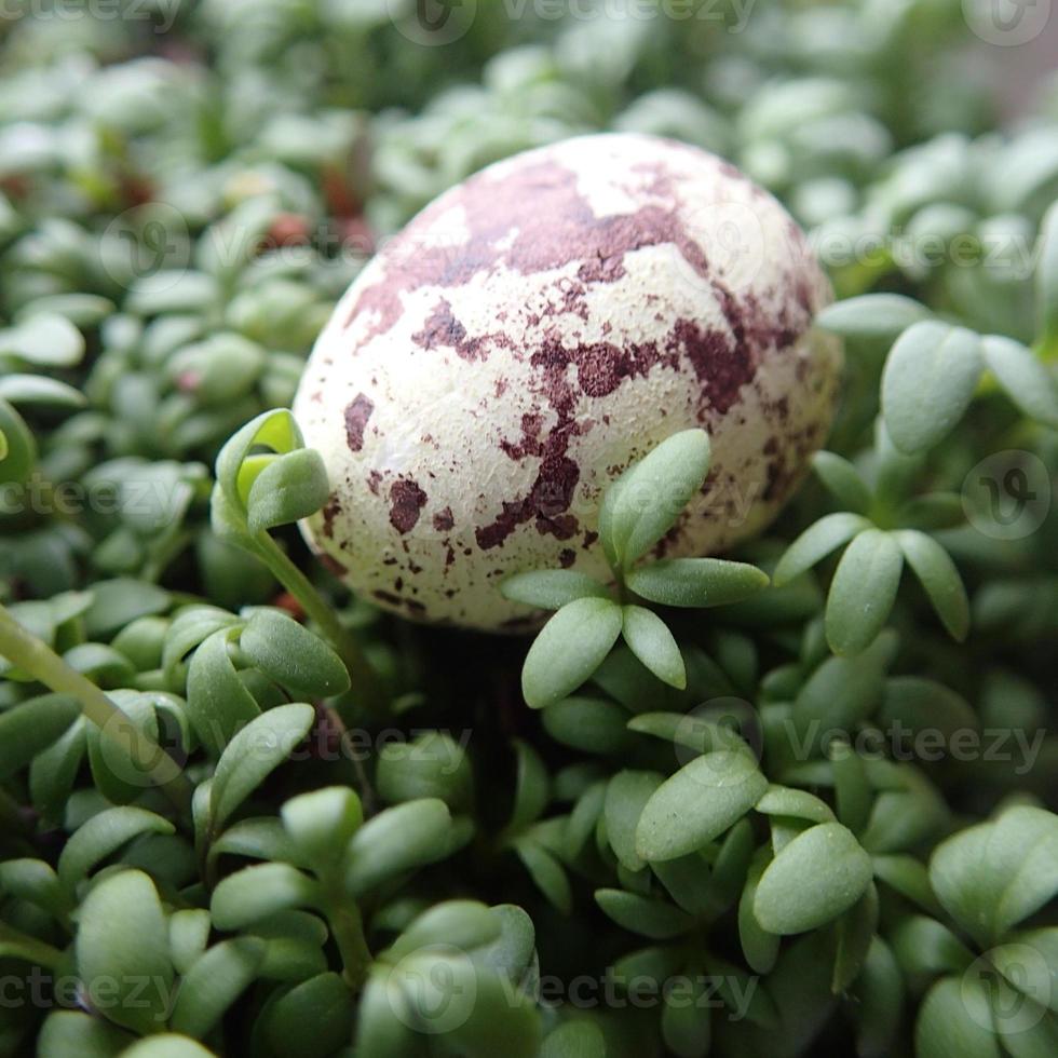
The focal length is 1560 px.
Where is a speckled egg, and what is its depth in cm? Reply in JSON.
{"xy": [563, 372], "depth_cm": 8.0}
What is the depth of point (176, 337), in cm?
9.7
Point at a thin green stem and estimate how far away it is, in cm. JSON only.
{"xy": [326, 624], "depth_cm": 8.3}
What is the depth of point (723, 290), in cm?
8.4
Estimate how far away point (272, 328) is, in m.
0.10
